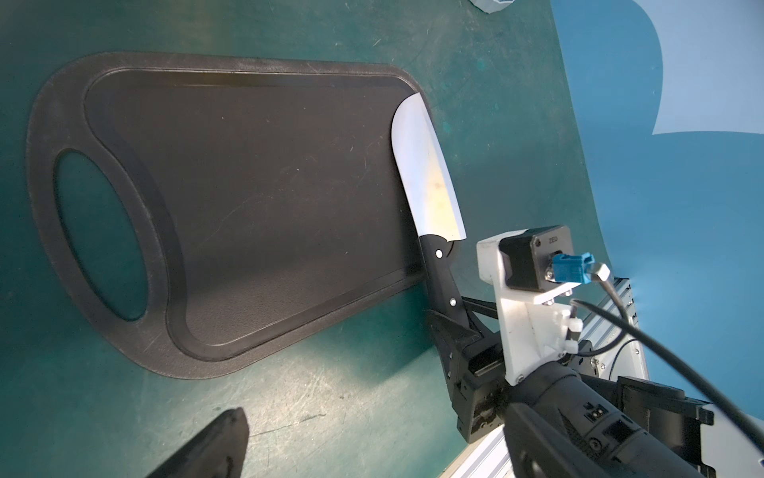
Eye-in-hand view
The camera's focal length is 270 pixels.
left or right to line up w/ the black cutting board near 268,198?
Left.
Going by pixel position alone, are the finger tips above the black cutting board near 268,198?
No.
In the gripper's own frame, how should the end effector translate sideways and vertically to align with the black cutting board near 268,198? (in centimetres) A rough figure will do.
Left by 8 cm and up by 3 cm.
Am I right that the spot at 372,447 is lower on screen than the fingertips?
Yes.
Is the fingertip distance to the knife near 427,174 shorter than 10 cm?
No.
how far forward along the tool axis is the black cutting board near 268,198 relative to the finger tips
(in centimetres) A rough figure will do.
14 cm.
